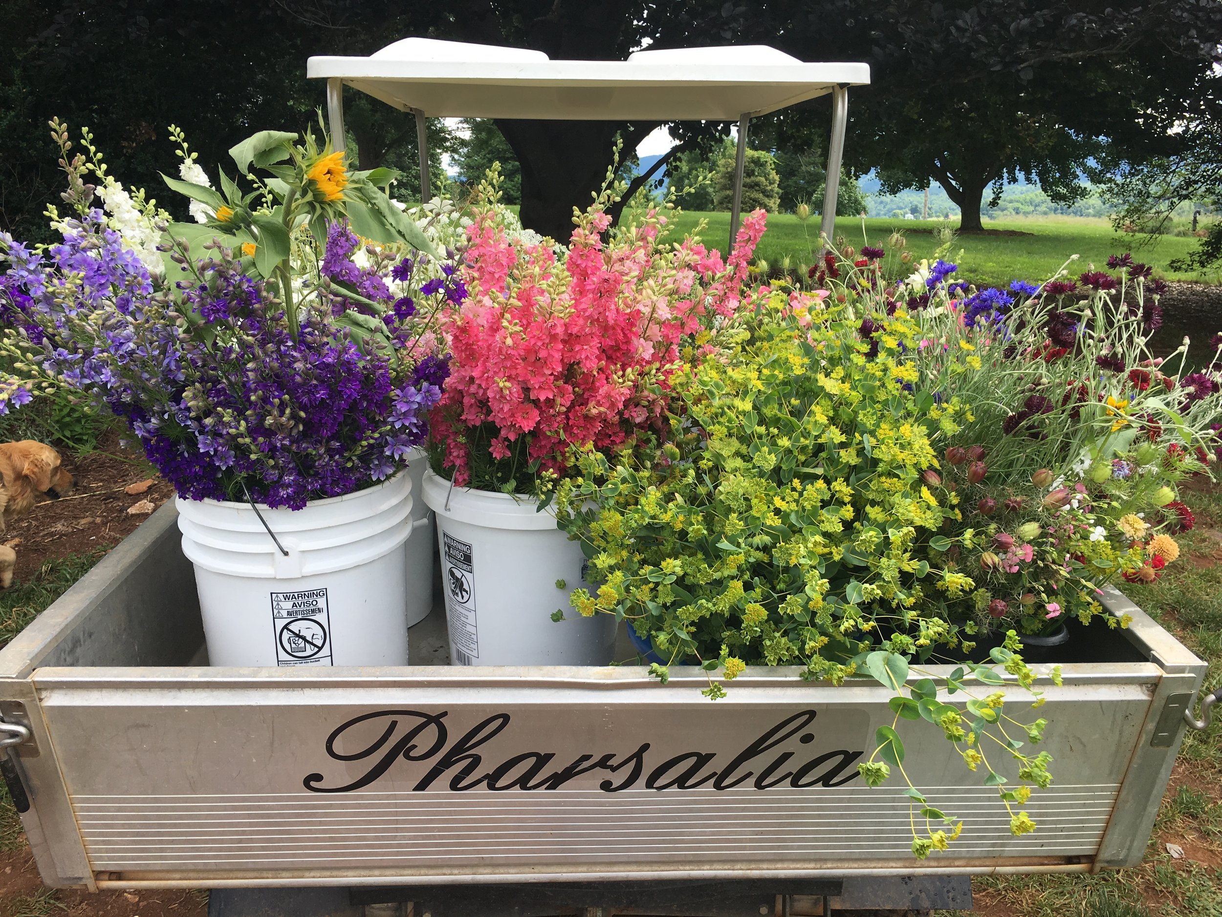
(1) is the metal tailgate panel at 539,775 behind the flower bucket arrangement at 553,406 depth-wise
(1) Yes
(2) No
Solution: 2
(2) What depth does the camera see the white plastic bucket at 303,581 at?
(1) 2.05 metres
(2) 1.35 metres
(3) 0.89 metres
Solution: 2
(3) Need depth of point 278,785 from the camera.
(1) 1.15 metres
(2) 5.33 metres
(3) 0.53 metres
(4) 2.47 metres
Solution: 1
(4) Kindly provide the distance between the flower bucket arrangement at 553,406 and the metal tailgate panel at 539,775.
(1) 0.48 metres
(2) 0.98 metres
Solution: 1
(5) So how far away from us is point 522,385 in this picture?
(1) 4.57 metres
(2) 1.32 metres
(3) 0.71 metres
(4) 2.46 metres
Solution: 2
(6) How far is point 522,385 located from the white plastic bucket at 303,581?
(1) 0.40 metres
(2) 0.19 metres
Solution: 1
